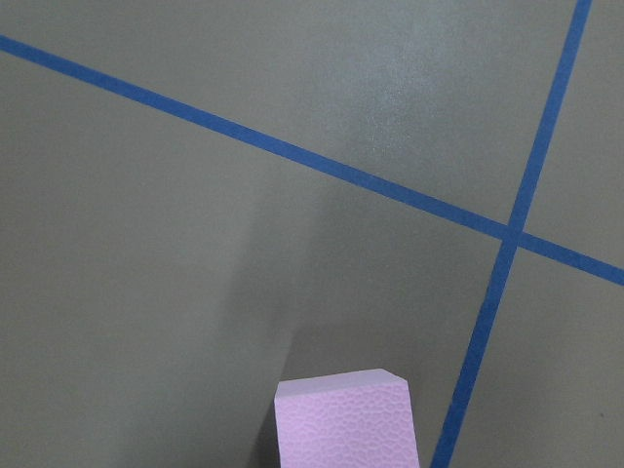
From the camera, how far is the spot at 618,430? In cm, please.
I'd estimate 26.6 centimeters.
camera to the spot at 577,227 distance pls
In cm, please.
Its depth is about 28.7 centimeters.
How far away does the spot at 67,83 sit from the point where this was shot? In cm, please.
Maybe 29.4 centimeters.
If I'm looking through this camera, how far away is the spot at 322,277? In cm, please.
The depth is 27.6 centimeters.
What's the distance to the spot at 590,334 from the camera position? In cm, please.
About 27.5 centimeters.
